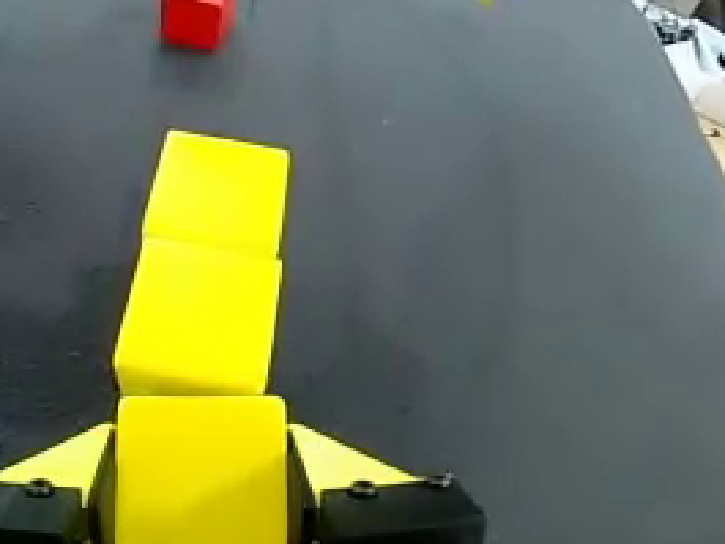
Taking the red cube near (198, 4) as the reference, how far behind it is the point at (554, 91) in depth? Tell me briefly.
Around 9.3 centimetres, I think.
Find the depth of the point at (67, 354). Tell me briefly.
18.3 centimetres, roughly.
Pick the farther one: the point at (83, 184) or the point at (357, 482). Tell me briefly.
The point at (83, 184) is farther.
